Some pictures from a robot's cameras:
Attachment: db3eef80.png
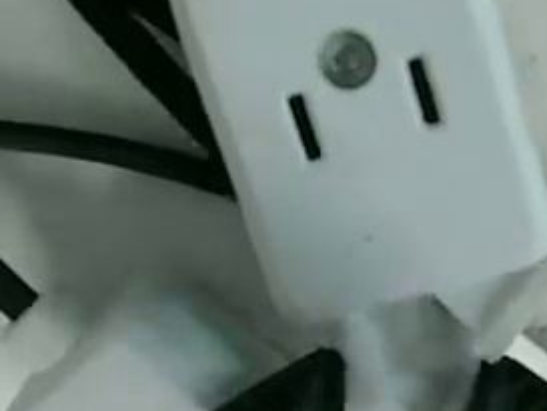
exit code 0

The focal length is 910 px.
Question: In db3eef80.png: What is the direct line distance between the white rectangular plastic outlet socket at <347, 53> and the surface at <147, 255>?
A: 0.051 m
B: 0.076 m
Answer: A

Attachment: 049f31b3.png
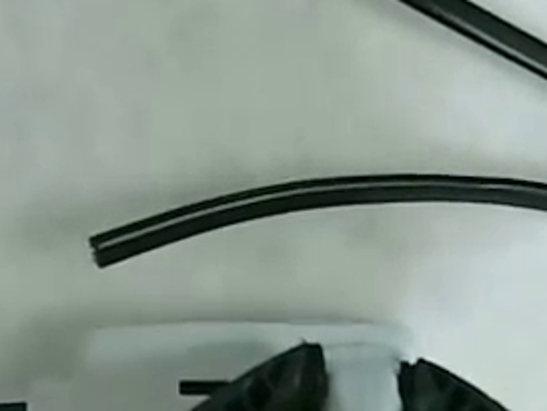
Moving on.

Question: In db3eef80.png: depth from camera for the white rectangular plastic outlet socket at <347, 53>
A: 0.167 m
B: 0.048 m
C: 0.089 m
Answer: C

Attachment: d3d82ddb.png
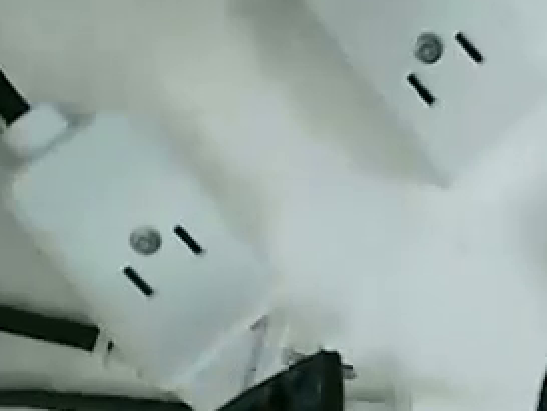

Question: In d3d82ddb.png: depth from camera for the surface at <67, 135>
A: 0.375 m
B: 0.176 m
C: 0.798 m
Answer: B

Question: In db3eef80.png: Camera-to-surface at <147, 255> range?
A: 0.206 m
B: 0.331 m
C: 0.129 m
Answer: C

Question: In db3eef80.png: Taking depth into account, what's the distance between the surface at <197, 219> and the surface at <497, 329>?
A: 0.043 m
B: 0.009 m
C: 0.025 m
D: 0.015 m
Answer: A

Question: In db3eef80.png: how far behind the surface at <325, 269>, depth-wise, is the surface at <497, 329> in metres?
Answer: 0.020 m

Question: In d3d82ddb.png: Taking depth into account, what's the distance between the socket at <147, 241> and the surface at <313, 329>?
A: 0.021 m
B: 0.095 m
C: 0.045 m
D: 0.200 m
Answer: C

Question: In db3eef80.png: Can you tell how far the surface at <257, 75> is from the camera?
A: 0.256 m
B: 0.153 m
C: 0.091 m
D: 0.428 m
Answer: C

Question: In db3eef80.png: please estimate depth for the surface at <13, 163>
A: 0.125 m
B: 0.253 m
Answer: A

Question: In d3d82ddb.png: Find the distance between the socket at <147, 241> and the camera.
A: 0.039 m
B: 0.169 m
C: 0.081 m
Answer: B

